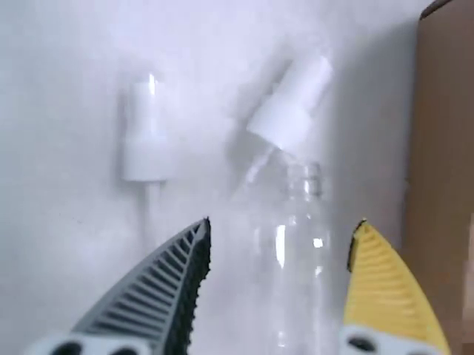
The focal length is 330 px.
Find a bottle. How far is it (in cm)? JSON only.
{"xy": [293, 266], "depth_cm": 16.0}
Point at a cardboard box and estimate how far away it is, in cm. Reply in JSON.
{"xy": [440, 195], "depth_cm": 12.6}
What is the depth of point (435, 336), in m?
0.080
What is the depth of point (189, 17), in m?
0.146
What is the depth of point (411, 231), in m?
0.150
